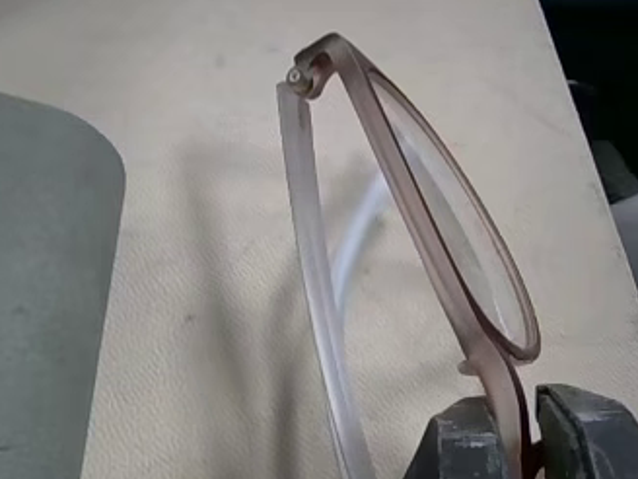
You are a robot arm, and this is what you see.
Prompt: The point at (22, 92) and the point at (214, 351): which one is nearer to the camera?
Response: the point at (214, 351)

Prompt: Depth to the point at (76, 442), please. A rough figure will do.
Response: 10 centimetres

Prompt: From where this photo was taken, how far away is the point at (319, 359)? A rough figure will do.
Response: 13 centimetres

Prompt: Depth of the point at (179, 96) minus depth of the point at (384, 404)? A rough figure will do.
Response: 3 centimetres

Prompt: Could you work out the distance between the point at (522, 232) and the point at (76, 442)? A rough figure will do.
Response: 9 centimetres

Prompt: Work out how far the point at (522, 232) is from the camera's viewpoint. A rough figure will do.
Response: 15 centimetres

